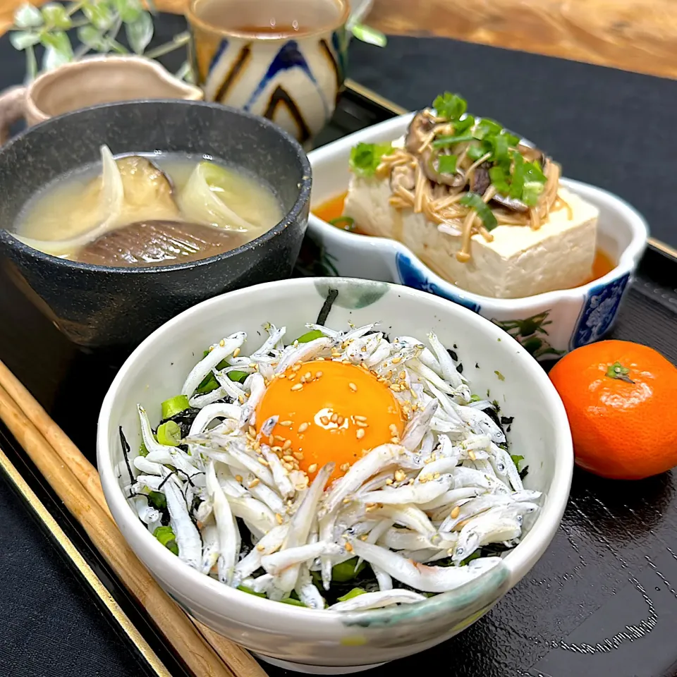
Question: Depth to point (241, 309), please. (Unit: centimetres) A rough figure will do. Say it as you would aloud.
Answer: Thirty-six centimetres

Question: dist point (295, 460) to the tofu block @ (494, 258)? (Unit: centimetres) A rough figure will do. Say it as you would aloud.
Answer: Eleven centimetres

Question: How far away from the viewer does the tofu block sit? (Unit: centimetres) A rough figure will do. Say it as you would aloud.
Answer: Thirty-nine centimetres

